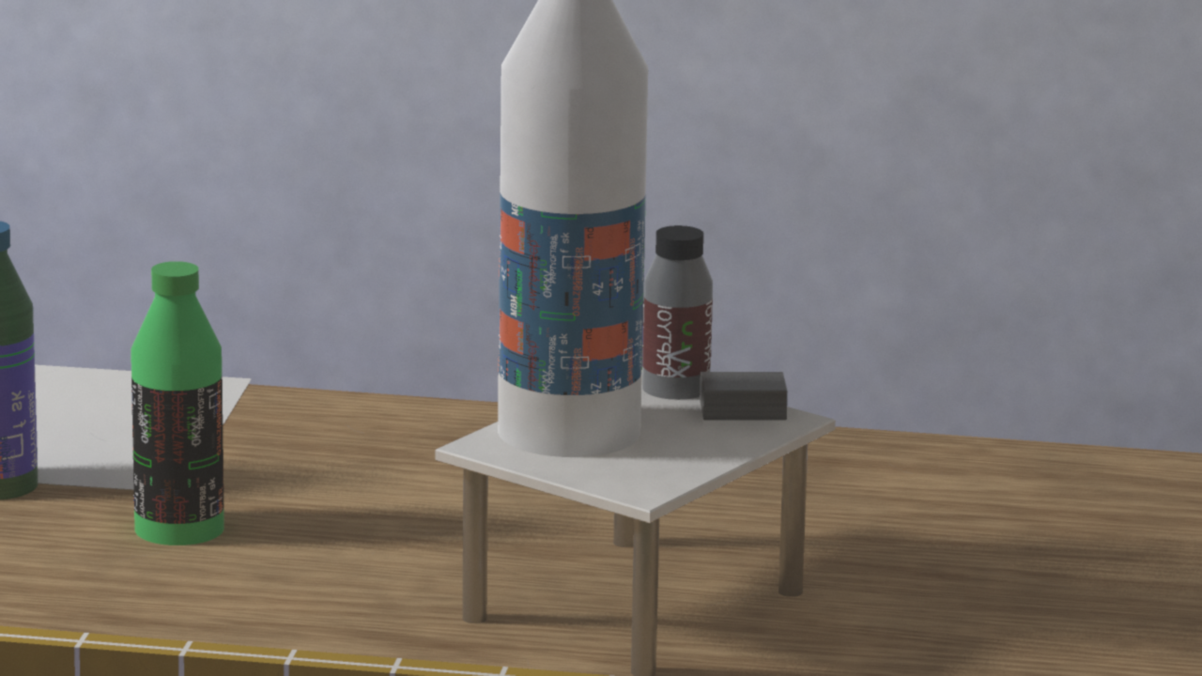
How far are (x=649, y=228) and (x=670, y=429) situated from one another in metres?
0.67

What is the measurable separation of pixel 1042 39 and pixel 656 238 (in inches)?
24.50

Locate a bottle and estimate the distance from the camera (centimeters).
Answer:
(677, 315), 270.8 centimeters

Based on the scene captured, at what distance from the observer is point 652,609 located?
102.04 inches

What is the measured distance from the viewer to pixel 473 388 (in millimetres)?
3399

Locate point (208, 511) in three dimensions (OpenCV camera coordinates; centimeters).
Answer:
(-25.2, 11.1, 278.8)

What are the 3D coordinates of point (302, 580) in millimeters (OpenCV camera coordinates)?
(-188, 153, 2736)

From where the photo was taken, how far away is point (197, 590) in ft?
8.92

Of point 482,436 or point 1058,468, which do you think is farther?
point 1058,468

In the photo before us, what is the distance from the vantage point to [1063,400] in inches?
130.91

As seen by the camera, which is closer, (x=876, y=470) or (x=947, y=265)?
(x=876, y=470)

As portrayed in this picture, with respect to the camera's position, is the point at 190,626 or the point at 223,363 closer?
the point at 190,626

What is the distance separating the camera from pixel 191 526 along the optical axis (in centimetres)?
278.4

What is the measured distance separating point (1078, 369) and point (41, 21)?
0.84 m

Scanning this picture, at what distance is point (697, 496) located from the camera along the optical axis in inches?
101.90

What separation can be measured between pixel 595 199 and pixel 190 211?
87.1cm

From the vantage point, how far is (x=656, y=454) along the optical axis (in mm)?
2636

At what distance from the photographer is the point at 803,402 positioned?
335.9cm
